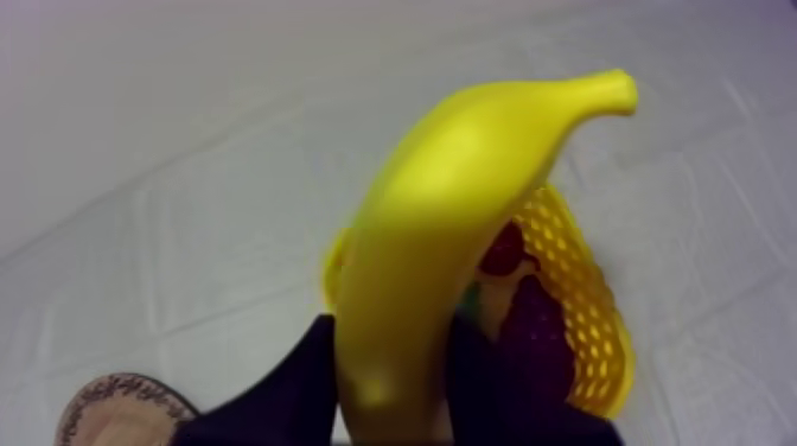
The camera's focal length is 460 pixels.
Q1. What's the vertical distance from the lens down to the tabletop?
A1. 399 millimetres

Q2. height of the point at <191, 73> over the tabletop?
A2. 96 millimetres

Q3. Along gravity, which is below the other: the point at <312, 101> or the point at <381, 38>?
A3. the point at <312, 101>

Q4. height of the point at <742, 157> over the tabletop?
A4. 0 millimetres

